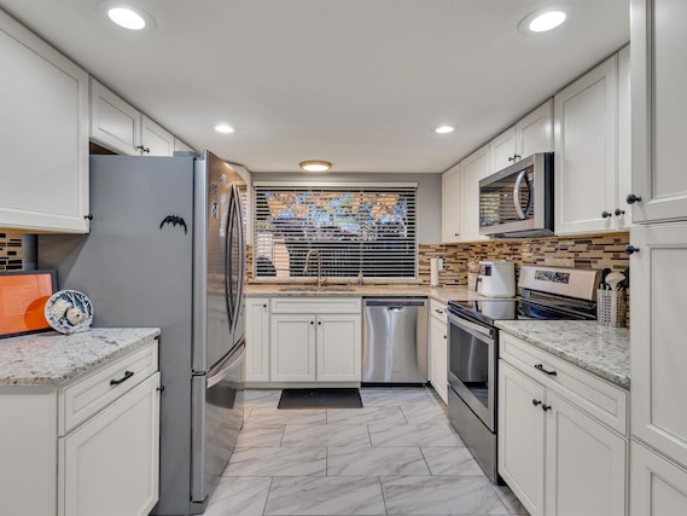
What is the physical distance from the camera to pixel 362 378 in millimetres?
3434

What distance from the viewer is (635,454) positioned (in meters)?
1.09

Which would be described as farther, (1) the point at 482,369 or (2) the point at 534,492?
(1) the point at 482,369

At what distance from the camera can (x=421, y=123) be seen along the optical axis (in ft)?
8.04

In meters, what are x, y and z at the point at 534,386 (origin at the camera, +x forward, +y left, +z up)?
(1.64, -0.84, -0.56)

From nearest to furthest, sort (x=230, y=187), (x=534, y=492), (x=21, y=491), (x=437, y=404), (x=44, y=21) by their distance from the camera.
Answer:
1. (x=21, y=491)
2. (x=44, y=21)
3. (x=534, y=492)
4. (x=230, y=187)
5. (x=437, y=404)

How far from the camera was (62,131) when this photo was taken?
156 centimetres

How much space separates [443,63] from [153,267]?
1654mm

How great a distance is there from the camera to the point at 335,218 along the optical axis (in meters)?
4.01

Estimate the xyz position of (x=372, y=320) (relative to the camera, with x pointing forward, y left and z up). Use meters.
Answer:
(3.42, -0.26, -0.58)

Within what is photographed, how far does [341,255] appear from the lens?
158 inches

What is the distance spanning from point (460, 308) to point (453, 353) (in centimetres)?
38

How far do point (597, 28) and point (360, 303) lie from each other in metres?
2.51

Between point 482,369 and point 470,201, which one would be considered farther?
point 470,201

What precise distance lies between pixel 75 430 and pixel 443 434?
87.1 inches

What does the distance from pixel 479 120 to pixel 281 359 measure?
251cm

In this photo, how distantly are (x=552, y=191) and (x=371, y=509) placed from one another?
1.88 m

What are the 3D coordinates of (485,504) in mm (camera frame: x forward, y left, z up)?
(1872, -715, -1239)

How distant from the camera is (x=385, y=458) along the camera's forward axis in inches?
90.0

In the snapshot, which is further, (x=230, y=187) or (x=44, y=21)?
(x=230, y=187)

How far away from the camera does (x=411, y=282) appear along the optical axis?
13.3ft

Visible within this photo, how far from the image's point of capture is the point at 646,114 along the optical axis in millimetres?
1037

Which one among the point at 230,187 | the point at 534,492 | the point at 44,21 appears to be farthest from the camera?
the point at 230,187
